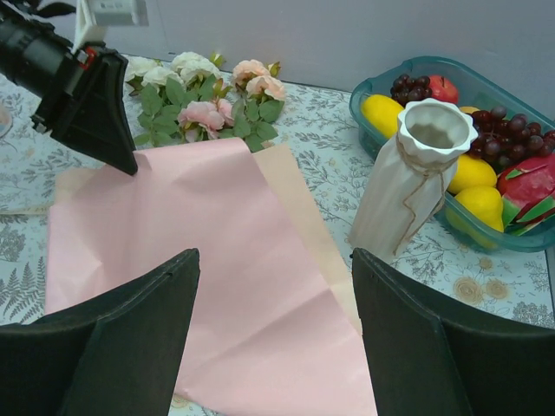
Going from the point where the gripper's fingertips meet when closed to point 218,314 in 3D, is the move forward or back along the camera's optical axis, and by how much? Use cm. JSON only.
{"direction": "forward", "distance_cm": 24.0}

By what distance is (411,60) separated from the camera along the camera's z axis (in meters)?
0.608

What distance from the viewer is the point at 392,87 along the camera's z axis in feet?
1.974

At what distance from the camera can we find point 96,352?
2.60 inches

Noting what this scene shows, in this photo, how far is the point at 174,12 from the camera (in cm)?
66.5

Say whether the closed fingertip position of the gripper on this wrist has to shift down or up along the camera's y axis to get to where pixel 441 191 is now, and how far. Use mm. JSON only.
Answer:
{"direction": "up", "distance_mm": 39}

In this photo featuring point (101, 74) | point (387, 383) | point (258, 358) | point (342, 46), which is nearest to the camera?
point (387, 383)

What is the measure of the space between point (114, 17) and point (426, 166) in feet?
1.016

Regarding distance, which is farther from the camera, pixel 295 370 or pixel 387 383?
pixel 295 370

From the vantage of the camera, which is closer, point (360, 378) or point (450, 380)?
point (450, 380)

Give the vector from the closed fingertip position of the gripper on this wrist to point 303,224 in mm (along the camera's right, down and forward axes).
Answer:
(42, 1, 380)

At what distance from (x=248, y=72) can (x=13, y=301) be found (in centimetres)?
52.7

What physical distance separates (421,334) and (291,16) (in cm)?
65.7

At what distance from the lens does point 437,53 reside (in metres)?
0.602

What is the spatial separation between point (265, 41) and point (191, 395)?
619 mm

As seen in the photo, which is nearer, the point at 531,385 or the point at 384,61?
the point at 531,385

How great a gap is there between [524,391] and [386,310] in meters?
0.052

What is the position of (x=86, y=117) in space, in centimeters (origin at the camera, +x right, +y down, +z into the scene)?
(-18.9, -9.3, 33.2)

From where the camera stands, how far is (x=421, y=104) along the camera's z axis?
0.323 m

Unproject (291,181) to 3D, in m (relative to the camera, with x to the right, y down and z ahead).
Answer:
(0.023, -0.051, 0.572)

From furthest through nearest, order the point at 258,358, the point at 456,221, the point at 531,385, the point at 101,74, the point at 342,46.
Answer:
the point at 342,46, the point at 456,221, the point at 258,358, the point at 101,74, the point at 531,385

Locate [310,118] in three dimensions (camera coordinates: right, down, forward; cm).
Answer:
(6.1, -17.9, 65.1)

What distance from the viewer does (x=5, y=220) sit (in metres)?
0.534

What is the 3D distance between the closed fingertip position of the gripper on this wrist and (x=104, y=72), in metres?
0.272

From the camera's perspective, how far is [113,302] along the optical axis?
86 mm

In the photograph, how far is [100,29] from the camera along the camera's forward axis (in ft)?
0.998

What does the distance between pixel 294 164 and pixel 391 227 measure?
0.796 ft
